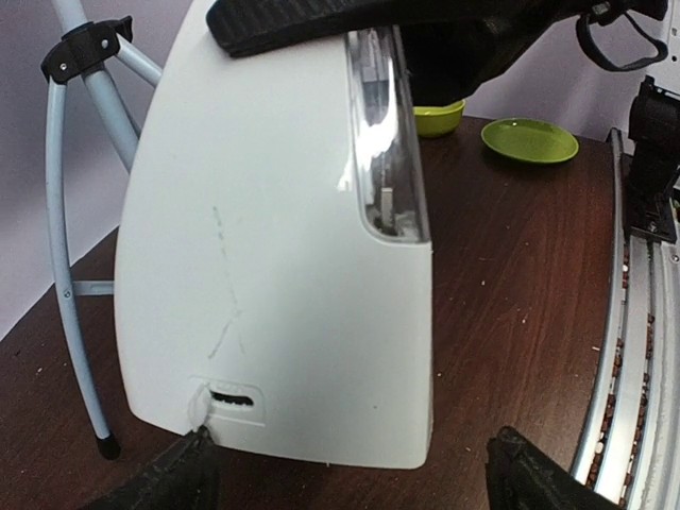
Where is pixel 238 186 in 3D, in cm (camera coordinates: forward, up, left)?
(8.4, 1.9, 2.7)

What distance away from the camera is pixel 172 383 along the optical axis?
9.3cm

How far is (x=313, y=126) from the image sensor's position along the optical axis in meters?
0.080

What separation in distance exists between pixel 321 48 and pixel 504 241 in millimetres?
323

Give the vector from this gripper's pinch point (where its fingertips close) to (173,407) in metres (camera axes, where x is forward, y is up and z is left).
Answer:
(0.001, 0.010, 0.054)

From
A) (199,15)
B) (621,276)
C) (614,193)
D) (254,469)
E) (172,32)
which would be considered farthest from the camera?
(172,32)

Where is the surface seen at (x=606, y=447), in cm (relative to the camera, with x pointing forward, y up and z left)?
(18.6, -12.9, -18.2)

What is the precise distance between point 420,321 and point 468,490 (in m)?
0.184

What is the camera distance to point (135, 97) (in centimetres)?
52.8

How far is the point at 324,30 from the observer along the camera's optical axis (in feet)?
0.239

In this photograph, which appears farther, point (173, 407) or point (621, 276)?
point (621, 276)

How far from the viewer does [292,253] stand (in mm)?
84

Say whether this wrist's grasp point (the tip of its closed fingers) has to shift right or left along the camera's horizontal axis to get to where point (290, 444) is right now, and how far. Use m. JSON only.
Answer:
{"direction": "left", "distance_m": 0.017}

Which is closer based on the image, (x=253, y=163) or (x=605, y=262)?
(x=253, y=163)

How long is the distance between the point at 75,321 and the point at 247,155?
222 mm

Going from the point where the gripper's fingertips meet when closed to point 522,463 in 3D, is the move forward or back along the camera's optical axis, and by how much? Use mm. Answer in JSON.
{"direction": "back", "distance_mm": 21}

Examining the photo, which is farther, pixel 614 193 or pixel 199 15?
pixel 614 193

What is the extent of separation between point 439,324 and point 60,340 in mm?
471

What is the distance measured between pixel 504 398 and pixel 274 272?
222 millimetres

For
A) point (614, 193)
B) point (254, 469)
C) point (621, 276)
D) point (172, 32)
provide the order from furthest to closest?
point (172, 32) > point (614, 193) > point (621, 276) > point (254, 469)

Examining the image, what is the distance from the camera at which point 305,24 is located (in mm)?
71

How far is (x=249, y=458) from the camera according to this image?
236mm

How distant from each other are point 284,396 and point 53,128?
0.740 ft

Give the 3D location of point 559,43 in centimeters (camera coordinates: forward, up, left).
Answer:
(45.5, 37.8, -35.7)

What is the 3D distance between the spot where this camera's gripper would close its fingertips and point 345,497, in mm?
153

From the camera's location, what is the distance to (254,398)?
0.294 feet

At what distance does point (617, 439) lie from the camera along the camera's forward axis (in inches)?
7.34
